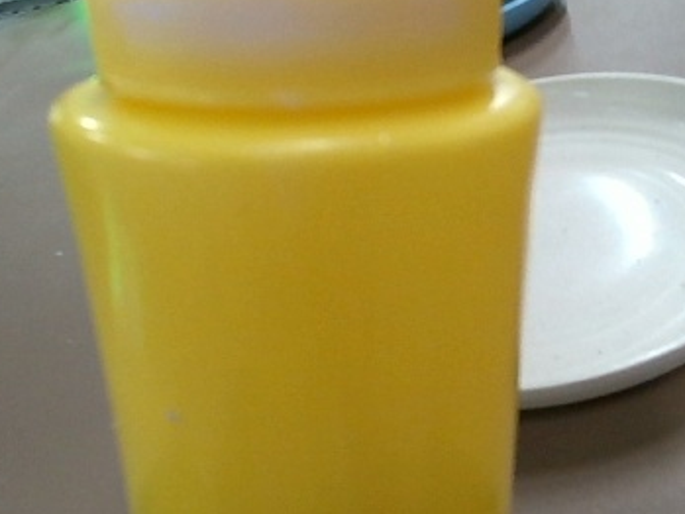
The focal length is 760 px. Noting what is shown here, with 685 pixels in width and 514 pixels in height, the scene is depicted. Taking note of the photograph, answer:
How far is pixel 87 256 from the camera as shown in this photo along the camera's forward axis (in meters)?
0.073

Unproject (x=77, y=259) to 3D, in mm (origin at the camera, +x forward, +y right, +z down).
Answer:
(412, -138, 2)

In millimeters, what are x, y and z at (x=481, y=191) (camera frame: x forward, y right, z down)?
(68, 13, -6)

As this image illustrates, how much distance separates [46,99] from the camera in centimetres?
66.5

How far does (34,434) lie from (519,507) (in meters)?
0.193

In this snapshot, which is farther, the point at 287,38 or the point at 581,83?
the point at 581,83

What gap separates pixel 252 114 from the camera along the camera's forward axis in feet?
0.206

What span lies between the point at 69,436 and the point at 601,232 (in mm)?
216

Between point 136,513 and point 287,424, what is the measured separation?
26mm

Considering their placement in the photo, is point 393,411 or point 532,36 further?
point 532,36

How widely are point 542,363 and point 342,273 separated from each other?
18.6 centimetres

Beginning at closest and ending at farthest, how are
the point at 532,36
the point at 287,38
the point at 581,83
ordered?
the point at 287,38
the point at 581,83
the point at 532,36

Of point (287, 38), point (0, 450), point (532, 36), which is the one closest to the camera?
point (287, 38)

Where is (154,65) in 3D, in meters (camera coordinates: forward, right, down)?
(0.064, -0.015, -0.016)

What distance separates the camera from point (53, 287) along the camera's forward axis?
0.395 meters

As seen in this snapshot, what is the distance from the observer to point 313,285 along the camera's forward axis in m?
0.064

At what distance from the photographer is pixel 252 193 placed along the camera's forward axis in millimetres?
61

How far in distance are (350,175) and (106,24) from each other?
0.083 ft

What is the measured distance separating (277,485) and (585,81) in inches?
12.22

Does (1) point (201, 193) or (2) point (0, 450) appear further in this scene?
(2) point (0, 450)

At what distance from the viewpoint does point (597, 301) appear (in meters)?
0.253

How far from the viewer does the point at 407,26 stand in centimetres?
6.3

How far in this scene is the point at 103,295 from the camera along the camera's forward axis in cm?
7.2
